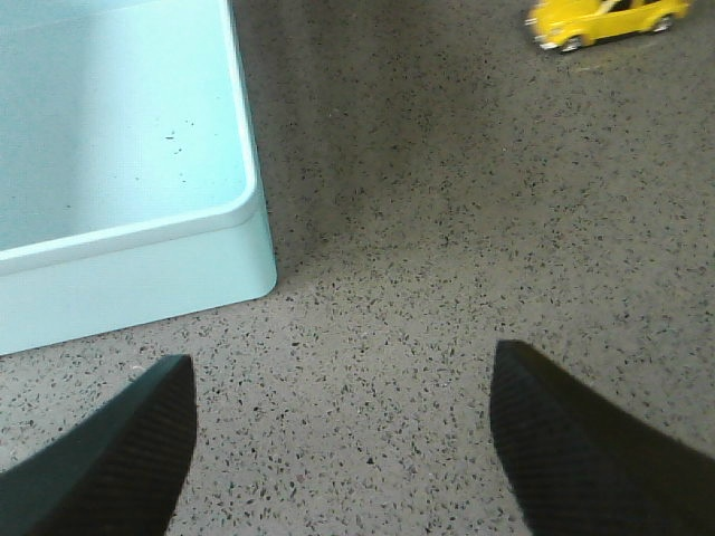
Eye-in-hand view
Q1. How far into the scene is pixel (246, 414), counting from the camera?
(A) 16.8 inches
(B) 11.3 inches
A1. (B) 11.3 inches

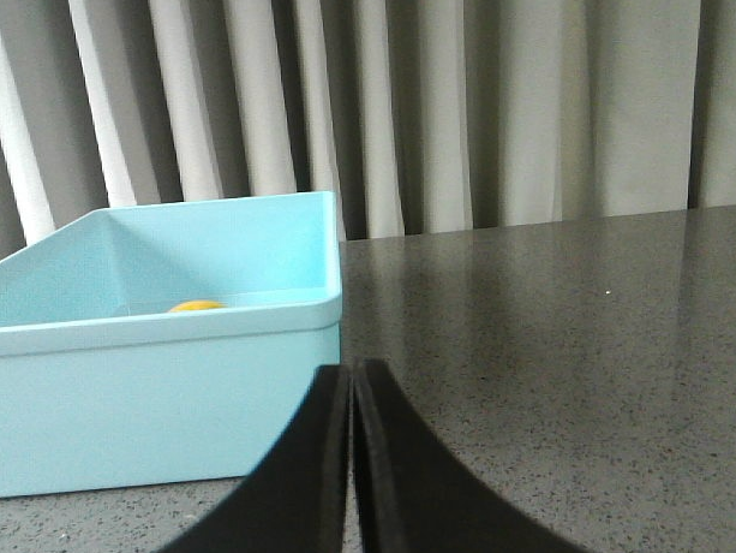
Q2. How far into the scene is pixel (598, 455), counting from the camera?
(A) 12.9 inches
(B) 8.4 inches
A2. (A) 12.9 inches

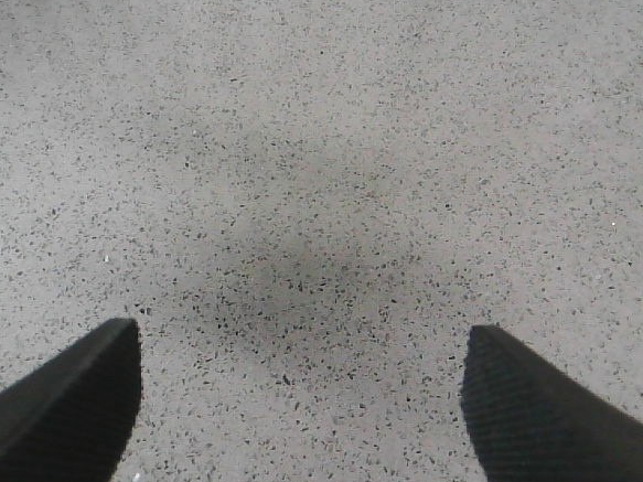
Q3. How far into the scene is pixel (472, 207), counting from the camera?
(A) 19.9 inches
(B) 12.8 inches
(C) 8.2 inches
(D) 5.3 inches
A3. (B) 12.8 inches

